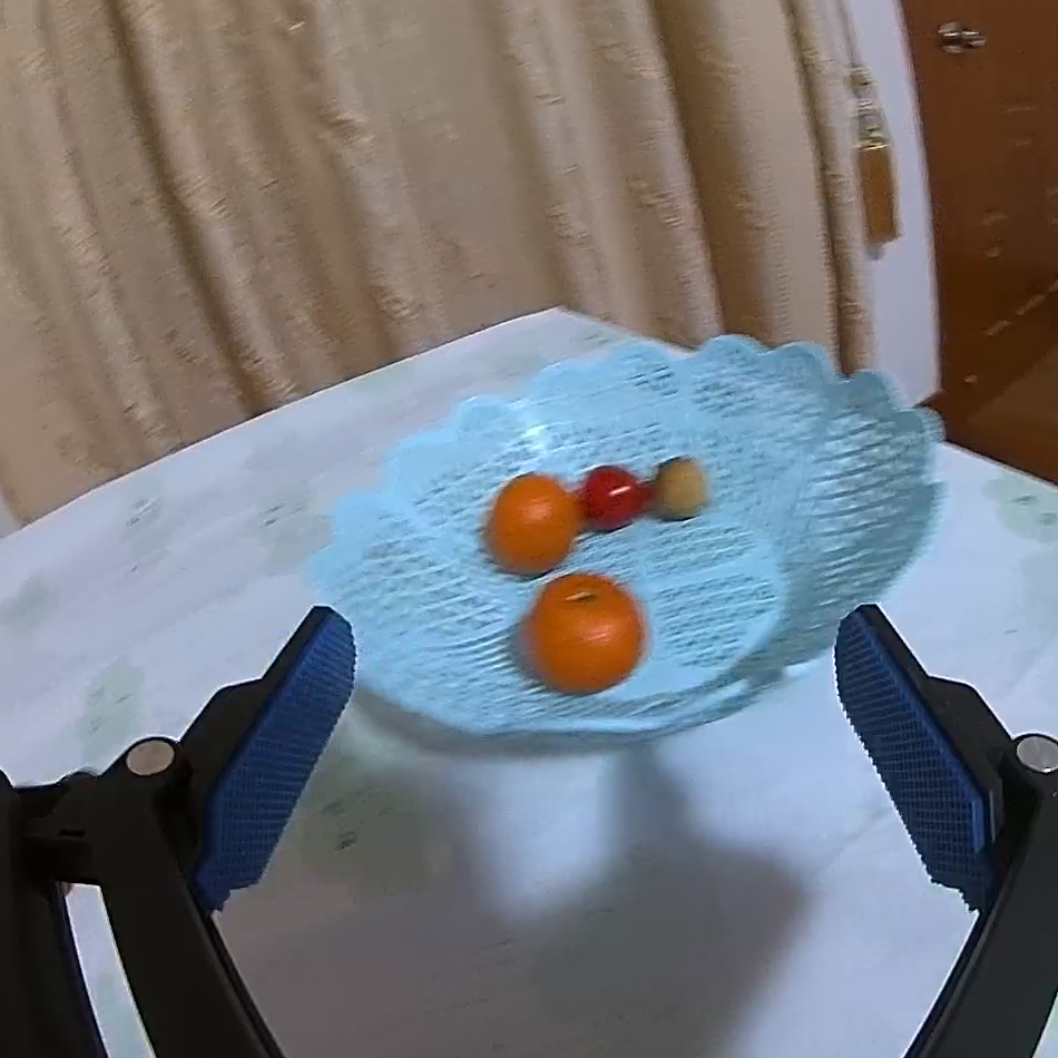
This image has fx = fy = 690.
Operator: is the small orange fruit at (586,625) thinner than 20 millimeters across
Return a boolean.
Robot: false
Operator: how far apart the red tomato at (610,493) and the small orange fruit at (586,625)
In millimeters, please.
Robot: 88 millimeters
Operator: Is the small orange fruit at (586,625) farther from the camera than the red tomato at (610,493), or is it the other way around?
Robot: the red tomato
